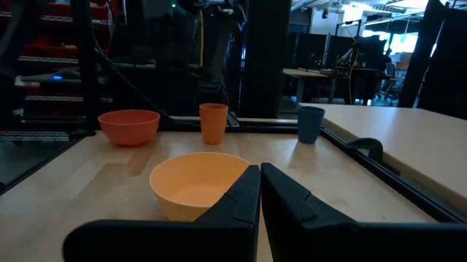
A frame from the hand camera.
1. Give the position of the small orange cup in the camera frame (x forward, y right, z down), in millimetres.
(637, -61, -23)
